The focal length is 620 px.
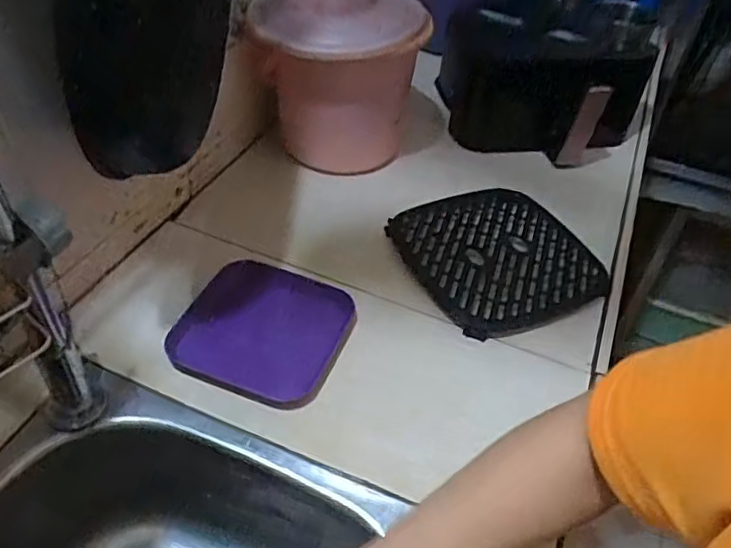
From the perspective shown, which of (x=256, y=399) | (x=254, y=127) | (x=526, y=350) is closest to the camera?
(x=256, y=399)

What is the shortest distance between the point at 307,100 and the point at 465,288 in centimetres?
28.1

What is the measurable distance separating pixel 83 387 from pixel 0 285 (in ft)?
0.66

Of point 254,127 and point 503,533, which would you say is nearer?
point 503,533

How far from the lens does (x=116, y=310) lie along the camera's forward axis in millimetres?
606

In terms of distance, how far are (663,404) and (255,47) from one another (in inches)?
22.28

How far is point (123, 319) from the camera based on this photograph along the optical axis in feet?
1.95

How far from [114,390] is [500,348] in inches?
13.82

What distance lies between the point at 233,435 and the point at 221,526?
4.00 inches

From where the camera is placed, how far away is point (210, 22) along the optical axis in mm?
550

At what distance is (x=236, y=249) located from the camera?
679mm

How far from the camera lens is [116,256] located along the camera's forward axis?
635 millimetres

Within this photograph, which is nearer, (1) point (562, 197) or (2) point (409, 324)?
(2) point (409, 324)

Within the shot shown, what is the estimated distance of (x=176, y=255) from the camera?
667 millimetres

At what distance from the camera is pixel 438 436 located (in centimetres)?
52.5

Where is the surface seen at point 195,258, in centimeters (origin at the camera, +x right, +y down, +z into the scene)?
(-18.0, -1.6, 66.5)

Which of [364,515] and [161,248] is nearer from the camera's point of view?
[364,515]

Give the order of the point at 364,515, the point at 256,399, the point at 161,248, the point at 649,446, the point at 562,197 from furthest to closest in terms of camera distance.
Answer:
the point at 562,197 → the point at 161,248 → the point at 256,399 → the point at 364,515 → the point at 649,446

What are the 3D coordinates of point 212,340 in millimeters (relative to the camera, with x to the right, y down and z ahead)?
(-141, 61, 577)

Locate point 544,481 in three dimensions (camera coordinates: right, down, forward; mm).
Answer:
(112, 129, 386)

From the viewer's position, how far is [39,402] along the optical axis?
50.7 centimetres

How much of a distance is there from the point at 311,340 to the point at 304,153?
28.4 centimetres

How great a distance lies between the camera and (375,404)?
1.800 ft
